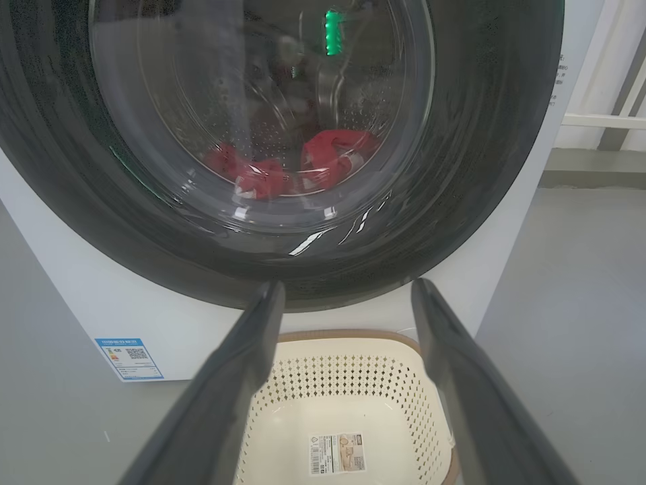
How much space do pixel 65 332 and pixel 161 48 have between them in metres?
0.657

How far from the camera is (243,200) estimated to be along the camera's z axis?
44.8cm

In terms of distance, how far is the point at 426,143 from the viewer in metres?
0.348

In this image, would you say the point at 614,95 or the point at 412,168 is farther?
the point at 614,95

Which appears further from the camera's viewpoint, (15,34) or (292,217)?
(292,217)

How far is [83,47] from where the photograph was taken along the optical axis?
304mm

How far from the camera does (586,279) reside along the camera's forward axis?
2.671 ft

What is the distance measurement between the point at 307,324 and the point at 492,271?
284mm

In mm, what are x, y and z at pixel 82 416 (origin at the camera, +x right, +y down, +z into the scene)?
(-413, 299, 561)

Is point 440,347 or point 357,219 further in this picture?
point 357,219

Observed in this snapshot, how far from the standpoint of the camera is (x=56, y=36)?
0.285m

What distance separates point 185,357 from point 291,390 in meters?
0.184

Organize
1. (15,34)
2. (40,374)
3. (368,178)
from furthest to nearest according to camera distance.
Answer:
1. (40,374)
2. (368,178)
3. (15,34)

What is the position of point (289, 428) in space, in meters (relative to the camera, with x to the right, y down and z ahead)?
(-0.056, 0.308, 0.528)

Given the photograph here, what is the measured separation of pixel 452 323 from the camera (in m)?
0.079

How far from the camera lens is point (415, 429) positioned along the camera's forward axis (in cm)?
48.5

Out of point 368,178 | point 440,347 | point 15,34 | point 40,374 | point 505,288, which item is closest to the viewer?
point 440,347

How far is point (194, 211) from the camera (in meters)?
0.400

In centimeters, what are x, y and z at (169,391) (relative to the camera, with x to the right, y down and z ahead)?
(-27.6, 27.1, 59.5)

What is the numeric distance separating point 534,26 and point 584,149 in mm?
1630

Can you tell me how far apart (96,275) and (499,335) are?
2.414 ft

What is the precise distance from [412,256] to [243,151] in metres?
0.257

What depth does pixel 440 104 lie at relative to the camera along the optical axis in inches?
12.25
